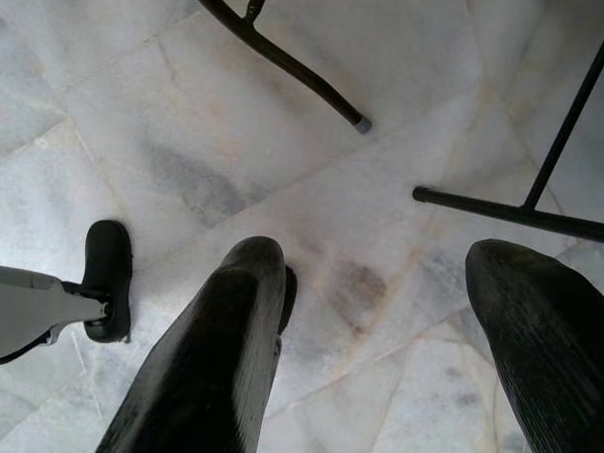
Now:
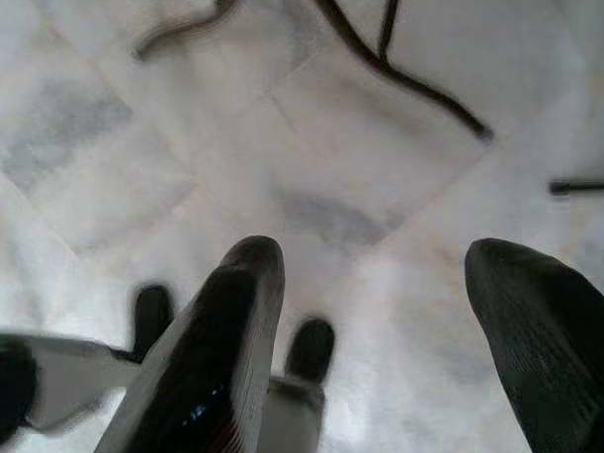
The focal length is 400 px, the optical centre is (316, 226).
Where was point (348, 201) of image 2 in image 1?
[216, 166]
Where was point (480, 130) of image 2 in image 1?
[357, 120]
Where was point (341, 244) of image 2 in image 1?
[201, 208]
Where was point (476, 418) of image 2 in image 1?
[297, 393]
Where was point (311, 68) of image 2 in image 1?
[206, 20]
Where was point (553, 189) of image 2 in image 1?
[415, 193]
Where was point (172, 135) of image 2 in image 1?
[46, 62]
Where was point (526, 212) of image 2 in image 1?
[386, 210]
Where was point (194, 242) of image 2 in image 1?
[53, 179]
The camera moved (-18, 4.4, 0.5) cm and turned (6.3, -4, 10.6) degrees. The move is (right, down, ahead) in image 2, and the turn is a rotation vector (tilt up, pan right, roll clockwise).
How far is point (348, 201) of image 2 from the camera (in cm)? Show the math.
Same point in image 1: (216, 166)
Lens distortion: small
Without the rotation = (216, 166) rotated by (-6.3, 4, -10.6) degrees = (241, 227)
Disparity in x = 241 - 348 = -107 px
Pixels from centre = 241 - 316 = -75 px
Depth = (focal length · move right - pixels from centre · move ahead) / disparity = (400 · (-18) - (-75) · 0.5) / (-107) = (-7200 - (-37.5)) / (-107) = -7162.5 / (-107) = 66.9 cm
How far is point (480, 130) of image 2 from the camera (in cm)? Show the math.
Same point in image 1: (357, 120)
Lens distortion: small
Without the rotation = (357, 120) rotated by (-6.3, 4, -10.6) degrees = (368, 157)
Disparity in x = 368 - 480 = -112 px
Pixels from centre = 368 - 316 = 52 px
Depth = (focal length · move right - pixels from centre · move ahead) / disparity = (400 · (-18) - 52 · 0.5) / (-112) = (-7200 - 26) / (-112) = -7226 / (-112) = 64.5 cm
